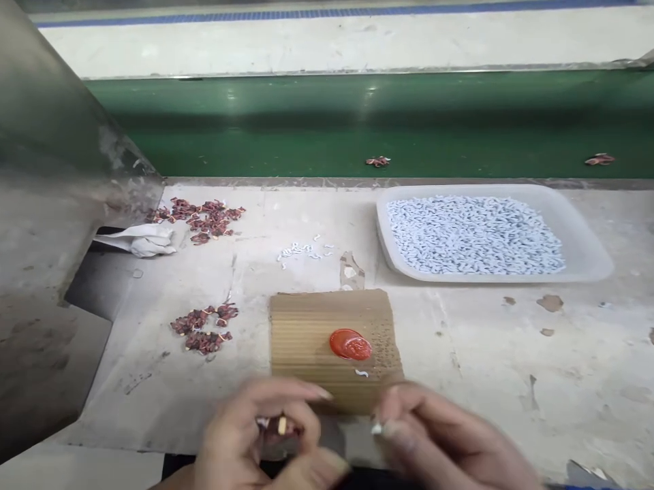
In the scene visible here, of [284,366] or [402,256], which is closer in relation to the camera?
[284,366]

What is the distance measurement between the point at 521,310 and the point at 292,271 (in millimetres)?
274

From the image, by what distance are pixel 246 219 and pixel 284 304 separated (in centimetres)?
16.6

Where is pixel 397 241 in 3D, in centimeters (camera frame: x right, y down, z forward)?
(7.4, -0.5, 27.6)

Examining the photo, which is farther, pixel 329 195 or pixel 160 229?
pixel 329 195

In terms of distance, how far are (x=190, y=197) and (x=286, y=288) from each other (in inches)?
9.17

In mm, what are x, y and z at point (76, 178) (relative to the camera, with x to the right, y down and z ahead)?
(-222, -82, 141)

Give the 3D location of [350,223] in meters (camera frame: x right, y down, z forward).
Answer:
(0.030, -0.041, 0.334)

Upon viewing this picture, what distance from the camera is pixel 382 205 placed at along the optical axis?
295 mm

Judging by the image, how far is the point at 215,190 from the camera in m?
0.307

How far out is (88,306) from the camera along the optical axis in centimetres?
19.5

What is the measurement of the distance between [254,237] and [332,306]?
15.3 centimetres

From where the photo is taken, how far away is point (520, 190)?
1.213ft

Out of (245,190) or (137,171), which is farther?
(245,190)

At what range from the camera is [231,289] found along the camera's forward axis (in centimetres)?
24.8

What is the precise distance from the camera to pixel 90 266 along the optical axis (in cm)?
21.4

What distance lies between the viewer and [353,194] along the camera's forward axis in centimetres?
35.6

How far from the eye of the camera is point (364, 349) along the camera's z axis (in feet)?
0.728

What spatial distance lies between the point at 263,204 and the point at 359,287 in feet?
0.665

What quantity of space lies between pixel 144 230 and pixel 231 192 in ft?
0.490

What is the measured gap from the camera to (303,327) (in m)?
0.246
